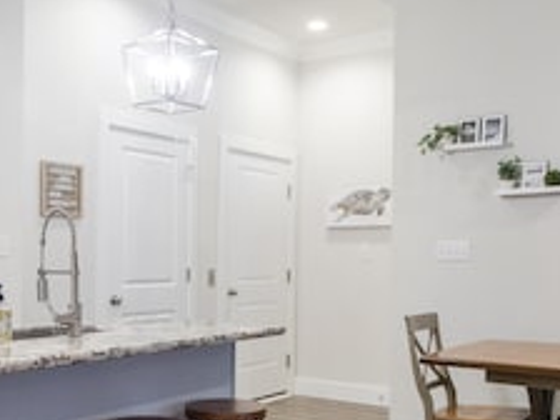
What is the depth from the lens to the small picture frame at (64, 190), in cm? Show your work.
Edge pixels: (61, 162), (61, 216)
Physical size across the line of sight: about 32.2 cm
Size in pixels = 216 - 162 = 54 px
Focal length: about 770 px
Depth = focal length * physical size / size in pixels = 770 * 32.2 / 54 = 459.1 cm
